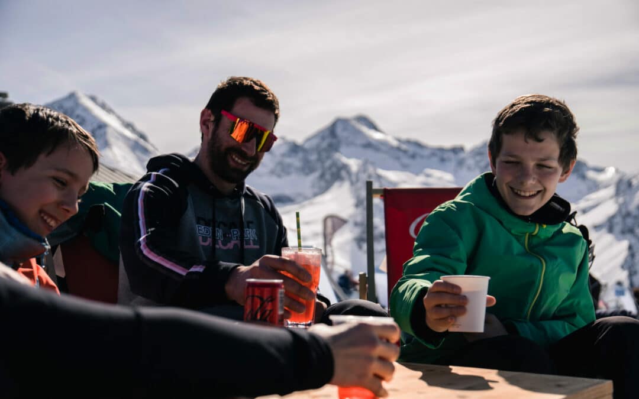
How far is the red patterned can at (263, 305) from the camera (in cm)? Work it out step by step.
Edge pixels: (263, 279), (263, 324)
Real size ≈ 12.4 cm
Size in pixels = 324 - 279 = 45 px
Focal length ≈ 700 px
Depth = focal length × real size / size in pixels = 700 × 12.4 / 45 = 192.9 cm
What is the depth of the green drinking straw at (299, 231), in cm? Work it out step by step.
Edge pixels: (297, 211), (299, 247)
Real size ≈ 14.3 cm
Size in pixels = √((299 - 297)² + (247 - 211)²) = 36 px
Depth = focal length × real size / size in pixels = 700 × 14.3 / 36 = 278.1 cm
